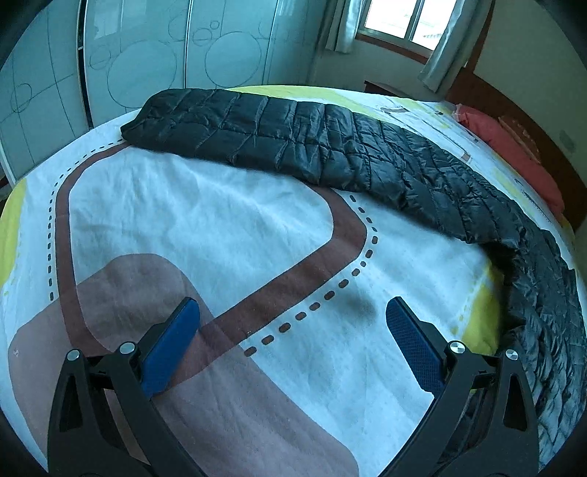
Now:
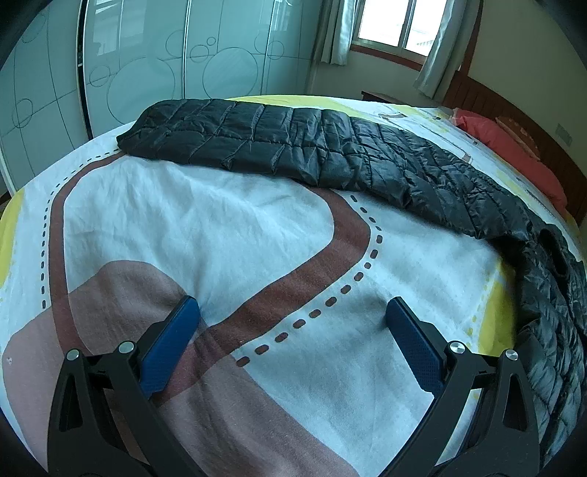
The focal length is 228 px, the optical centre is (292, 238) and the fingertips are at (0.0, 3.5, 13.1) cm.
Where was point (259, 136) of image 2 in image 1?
[263, 131]
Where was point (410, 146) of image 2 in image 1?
[410, 146]
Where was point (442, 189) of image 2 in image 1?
[438, 192]
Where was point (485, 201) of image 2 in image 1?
[478, 207]
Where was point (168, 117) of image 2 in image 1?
[172, 108]
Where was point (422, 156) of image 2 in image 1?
[421, 157]
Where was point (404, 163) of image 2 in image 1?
[403, 164]
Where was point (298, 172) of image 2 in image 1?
[301, 171]
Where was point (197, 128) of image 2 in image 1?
[201, 120]
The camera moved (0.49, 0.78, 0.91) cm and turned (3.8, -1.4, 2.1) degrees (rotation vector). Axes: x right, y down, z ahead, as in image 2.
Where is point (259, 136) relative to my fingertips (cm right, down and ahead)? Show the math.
In image 1: (263, 131)
Lens distortion: too large to triangulate
Estimated depth ≈ 20.1 cm
Right of the camera ≈ -3.2 cm
Down from the camera ≈ -9.7 cm
From the fingertips = (right, down, depth) − fingertips = (-3.2, -9.7, 20.1) − (0.0, 3.5, 13.1) = (-3.2, -13.2, 7.0) cm
Between the fingers? no
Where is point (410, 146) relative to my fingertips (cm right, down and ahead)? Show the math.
In image 1: (410, 146)
Lens distortion: too large to triangulate
Estimated depth ≈ 25.4 cm
Right of the camera ≈ 15.4 cm
Down from the camera ≈ -12.0 cm
From the fingertips = (right, down, depth) − fingertips = (15.4, -12.0, 25.4) − (0.0, 3.5, 13.1) = (15.4, -15.5, 12.3) cm
Between the fingers? no
